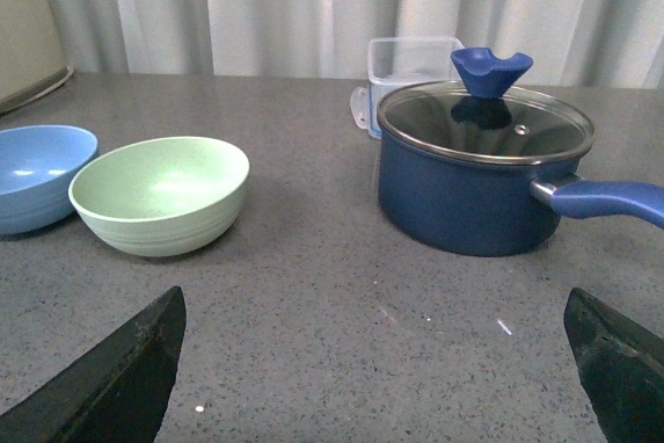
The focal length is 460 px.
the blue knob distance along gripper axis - 26.8cm
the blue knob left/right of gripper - right
